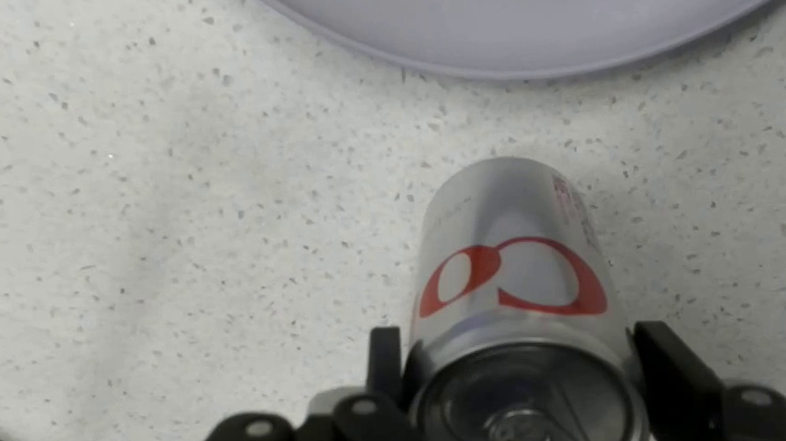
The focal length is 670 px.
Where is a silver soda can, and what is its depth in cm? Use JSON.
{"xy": [522, 360], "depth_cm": 14.3}
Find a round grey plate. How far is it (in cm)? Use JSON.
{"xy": [461, 22], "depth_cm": 20.8}
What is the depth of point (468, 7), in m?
0.207
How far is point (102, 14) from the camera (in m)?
0.220
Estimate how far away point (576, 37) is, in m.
0.207
